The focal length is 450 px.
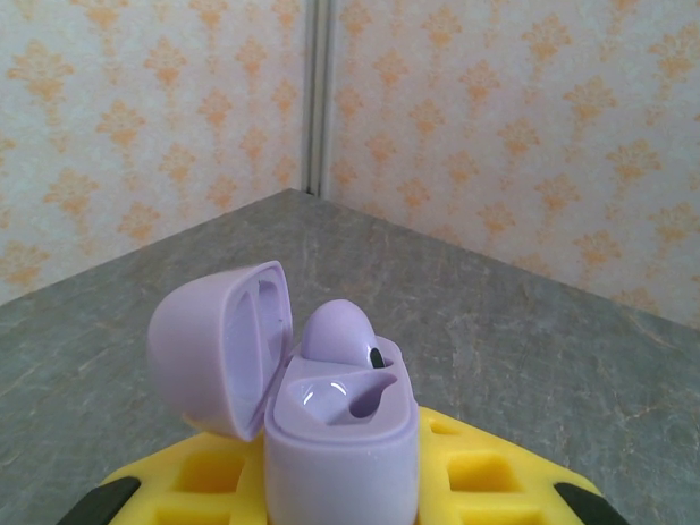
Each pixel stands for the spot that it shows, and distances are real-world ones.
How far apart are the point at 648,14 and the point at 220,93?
1.713 ft

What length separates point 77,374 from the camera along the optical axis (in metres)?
0.387

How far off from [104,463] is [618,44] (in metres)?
0.665

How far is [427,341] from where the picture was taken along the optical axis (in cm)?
47.1

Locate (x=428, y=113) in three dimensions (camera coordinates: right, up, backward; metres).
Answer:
(0.118, 0.225, -0.679)

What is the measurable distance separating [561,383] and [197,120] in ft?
1.765

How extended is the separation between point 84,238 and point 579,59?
63.3cm

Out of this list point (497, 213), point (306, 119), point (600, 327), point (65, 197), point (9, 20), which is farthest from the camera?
point (306, 119)

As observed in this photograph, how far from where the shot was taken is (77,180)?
48.8 cm

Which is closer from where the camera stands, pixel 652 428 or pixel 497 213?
pixel 652 428

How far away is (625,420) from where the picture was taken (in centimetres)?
40.1

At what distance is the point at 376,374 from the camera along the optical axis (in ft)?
0.226

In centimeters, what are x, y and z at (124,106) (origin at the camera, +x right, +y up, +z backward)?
(-25.9, 18.0, -50.4)

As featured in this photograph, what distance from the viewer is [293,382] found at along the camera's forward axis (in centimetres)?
6.4

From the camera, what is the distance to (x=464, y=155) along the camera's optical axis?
26.50 inches

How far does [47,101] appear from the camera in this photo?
0.437m

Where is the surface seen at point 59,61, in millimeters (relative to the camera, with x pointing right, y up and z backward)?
(-289, 200, -435)

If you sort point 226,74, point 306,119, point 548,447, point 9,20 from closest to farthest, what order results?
point 548,447, point 9,20, point 226,74, point 306,119

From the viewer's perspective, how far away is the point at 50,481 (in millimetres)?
303

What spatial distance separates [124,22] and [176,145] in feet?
0.496

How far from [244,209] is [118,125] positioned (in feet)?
0.793

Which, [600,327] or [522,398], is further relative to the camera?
[600,327]

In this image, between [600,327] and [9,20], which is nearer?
[9,20]
